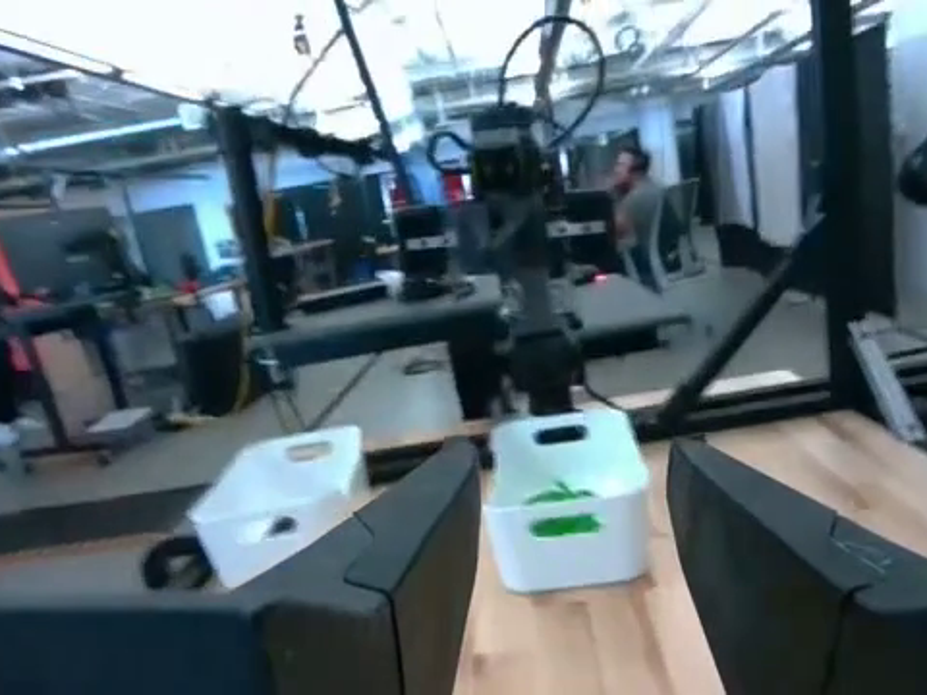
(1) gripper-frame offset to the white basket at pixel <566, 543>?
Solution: Right: 2.6 centimetres, down: 25.5 centimetres, forward: 31.9 centimetres
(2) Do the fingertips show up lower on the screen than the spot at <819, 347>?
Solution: Yes
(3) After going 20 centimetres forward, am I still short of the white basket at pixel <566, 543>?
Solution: Yes
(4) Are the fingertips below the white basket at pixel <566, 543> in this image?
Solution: No
